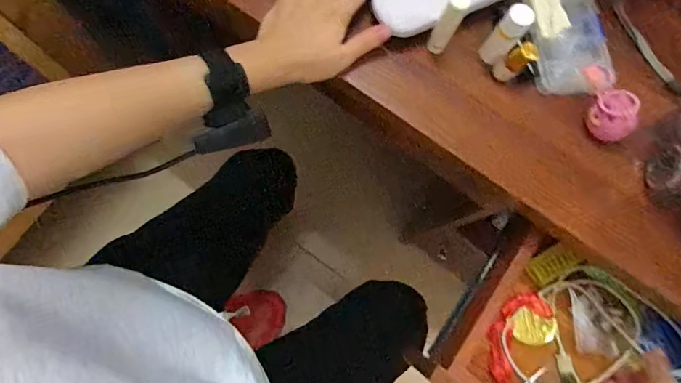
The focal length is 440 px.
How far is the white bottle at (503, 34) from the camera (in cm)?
40.4
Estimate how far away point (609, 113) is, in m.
0.381
